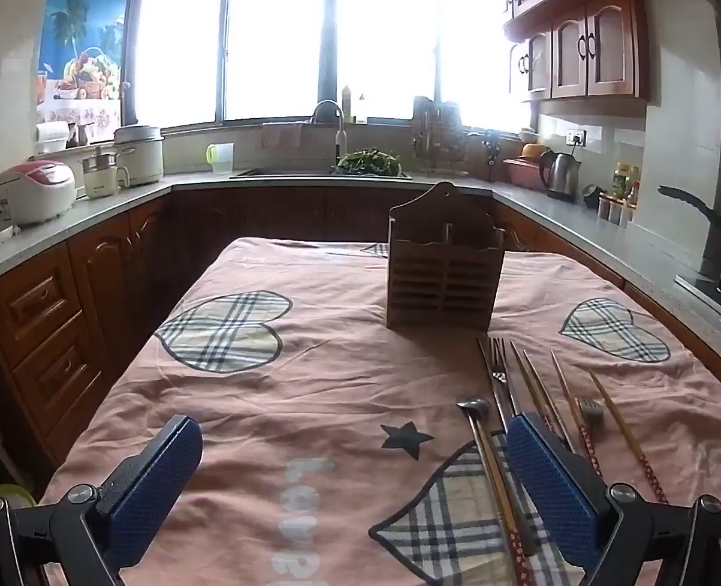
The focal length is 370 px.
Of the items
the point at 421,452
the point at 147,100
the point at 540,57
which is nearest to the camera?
the point at 421,452

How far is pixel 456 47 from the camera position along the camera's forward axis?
1867mm

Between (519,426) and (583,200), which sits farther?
(583,200)

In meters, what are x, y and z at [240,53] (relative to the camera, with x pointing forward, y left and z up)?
(1.866, 0.736, 1.504)

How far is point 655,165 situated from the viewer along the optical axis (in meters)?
0.815

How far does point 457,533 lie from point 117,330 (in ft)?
4.311

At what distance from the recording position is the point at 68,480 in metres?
0.203

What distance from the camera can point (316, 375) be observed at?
1.222ft

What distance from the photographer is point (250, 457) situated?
0.871 feet

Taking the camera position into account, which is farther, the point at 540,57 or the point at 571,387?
the point at 540,57

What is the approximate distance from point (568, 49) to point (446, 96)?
956 mm

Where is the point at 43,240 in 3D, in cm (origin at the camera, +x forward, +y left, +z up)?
(71.8, 85.3, 15.5)

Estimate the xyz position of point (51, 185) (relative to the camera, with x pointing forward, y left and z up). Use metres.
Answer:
(0.853, 0.999, 0.365)

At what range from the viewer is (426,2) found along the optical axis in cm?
174.3

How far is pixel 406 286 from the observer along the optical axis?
459 mm

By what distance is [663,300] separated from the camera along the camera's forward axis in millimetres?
520

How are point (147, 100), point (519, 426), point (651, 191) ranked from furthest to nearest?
point (147, 100) > point (651, 191) > point (519, 426)

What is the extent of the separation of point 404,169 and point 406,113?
44.6 cm

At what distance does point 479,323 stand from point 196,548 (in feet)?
1.361

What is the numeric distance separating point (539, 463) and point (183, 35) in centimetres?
269.1

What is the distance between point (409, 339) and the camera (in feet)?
1.477

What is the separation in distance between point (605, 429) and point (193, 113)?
2.505 meters

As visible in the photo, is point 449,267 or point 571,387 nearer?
point 571,387
